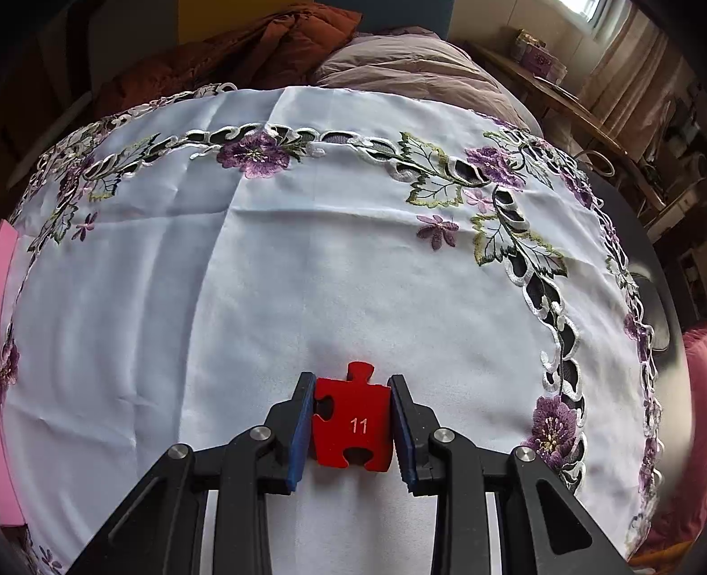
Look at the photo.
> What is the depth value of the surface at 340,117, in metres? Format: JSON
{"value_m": 0.215}
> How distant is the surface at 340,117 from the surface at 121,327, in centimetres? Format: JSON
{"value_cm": 23.3}
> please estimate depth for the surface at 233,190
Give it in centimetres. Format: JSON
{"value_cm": 16.0}
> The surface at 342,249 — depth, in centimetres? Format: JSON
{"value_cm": 15.0}
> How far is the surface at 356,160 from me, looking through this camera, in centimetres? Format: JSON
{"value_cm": 18.7}
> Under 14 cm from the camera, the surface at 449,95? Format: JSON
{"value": false}
